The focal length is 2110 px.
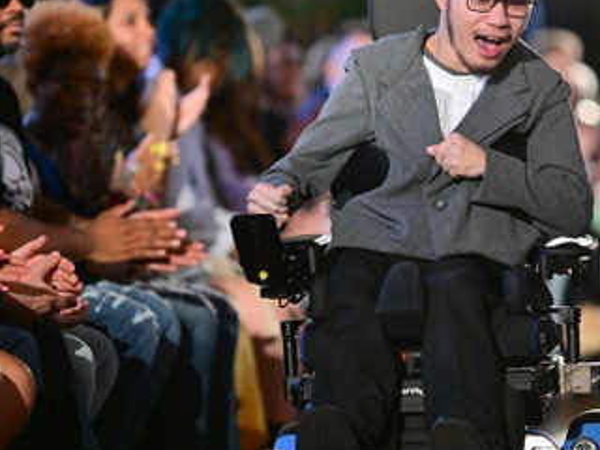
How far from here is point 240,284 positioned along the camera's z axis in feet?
18.5

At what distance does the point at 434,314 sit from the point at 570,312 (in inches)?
11.8

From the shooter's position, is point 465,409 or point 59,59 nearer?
point 465,409

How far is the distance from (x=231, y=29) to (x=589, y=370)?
8.22 ft

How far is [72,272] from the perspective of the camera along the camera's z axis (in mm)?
4053

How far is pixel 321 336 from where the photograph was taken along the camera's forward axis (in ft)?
12.3

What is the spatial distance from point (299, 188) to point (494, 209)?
1.24 ft

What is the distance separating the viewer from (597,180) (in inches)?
390

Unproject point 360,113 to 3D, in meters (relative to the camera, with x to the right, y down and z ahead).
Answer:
(0.12, -0.21, 4.04)

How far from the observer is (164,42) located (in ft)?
19.8

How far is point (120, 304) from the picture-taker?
15.5 ft

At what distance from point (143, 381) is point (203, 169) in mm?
1243

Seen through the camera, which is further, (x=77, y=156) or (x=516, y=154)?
(x=77, y=156)

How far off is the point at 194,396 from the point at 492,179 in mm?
1400

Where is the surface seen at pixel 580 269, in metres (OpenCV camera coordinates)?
(0.51, 0.08, 3.83)

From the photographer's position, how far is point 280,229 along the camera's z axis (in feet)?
12.7

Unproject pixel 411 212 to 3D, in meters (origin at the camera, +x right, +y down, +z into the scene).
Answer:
(0.21, -0.02, 3.94)

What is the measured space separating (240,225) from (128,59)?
200cm

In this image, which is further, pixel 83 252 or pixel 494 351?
pixel 83 252

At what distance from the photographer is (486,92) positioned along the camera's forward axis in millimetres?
3976

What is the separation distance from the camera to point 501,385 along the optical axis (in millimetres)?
3668
